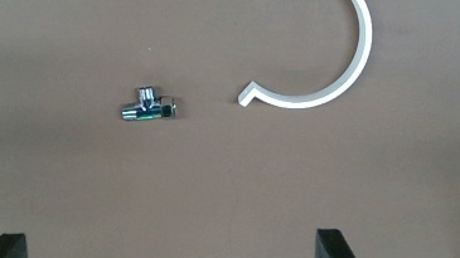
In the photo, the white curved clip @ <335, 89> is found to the right of the gripper.
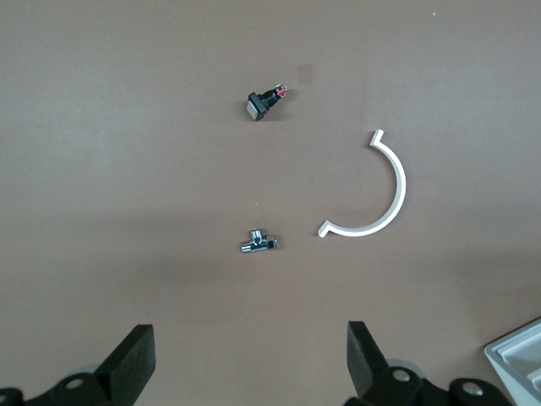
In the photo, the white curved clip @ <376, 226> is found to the right of the gripper.
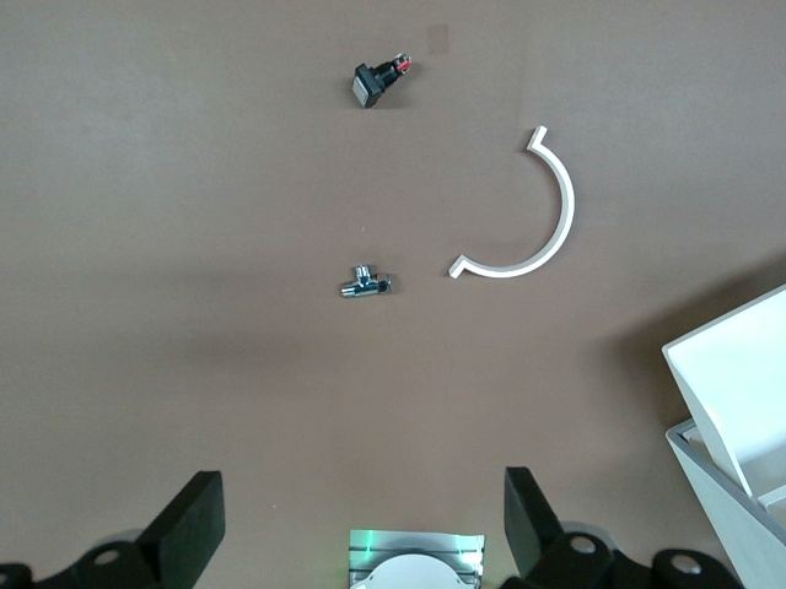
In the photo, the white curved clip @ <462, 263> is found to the right of the gripper.
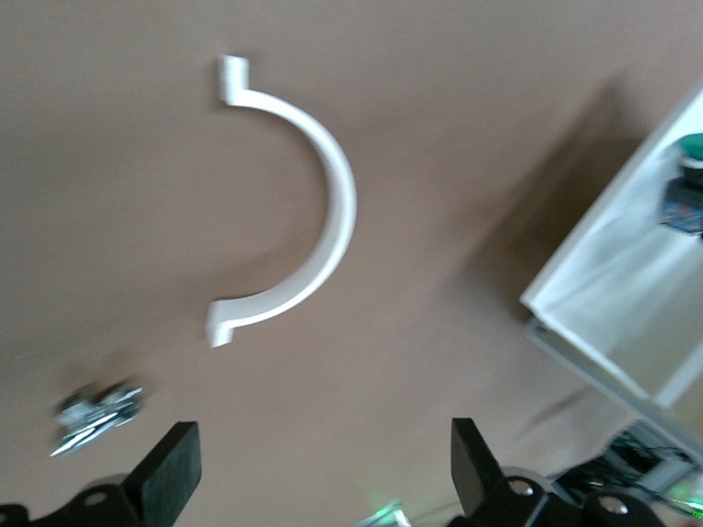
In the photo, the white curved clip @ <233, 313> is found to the left of the gripper.
